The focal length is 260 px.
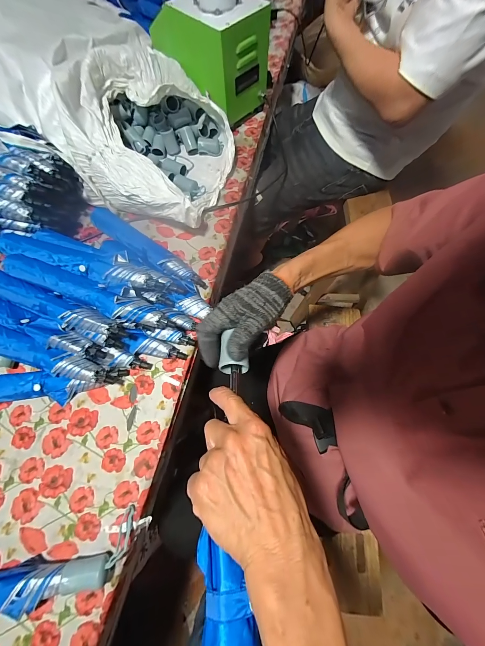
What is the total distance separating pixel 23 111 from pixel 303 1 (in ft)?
4.54

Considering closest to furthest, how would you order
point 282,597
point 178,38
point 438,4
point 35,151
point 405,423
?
point 282,597, point 405,423, point 438,4, point 35,151, point 178,38

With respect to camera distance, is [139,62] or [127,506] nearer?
[127,506]

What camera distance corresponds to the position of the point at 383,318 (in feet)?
1.13

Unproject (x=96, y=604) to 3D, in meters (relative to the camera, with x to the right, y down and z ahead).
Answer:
(-0.223, 0.427, 0.435)

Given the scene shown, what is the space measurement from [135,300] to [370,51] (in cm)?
70.1

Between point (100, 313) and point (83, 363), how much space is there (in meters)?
0.10

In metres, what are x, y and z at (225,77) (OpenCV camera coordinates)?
(-0.044, -0.625, 0.628)

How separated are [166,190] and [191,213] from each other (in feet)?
0.25

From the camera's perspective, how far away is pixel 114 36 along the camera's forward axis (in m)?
0.67

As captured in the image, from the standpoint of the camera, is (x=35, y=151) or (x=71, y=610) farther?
(x=35, y=151)

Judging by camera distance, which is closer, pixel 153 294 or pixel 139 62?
pixel 153 294

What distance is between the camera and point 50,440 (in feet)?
1.67

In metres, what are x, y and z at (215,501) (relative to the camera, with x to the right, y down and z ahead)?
(-0.021, 0.136, 0.212)

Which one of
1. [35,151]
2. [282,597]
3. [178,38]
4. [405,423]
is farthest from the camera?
[178,38]

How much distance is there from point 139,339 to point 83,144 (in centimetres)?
45.3

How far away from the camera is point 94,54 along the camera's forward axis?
1.954ft

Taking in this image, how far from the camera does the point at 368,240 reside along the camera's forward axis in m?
0.37

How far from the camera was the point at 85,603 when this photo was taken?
0.44m

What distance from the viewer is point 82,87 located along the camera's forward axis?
0.58 metres

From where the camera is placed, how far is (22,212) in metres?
0.53

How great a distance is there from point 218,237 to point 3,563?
0.71 m

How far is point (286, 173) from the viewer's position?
2.579ft
